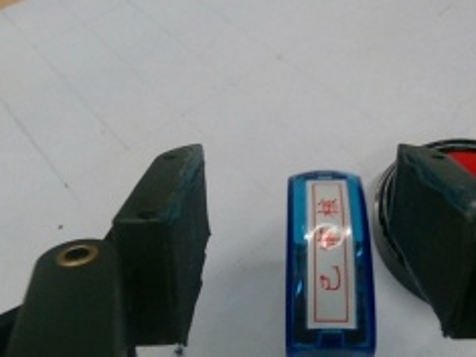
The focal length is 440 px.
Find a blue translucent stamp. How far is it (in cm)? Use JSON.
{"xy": [329, 268], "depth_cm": 9.6}
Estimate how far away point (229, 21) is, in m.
0.244
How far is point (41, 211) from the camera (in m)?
0.180
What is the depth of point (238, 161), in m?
0.189
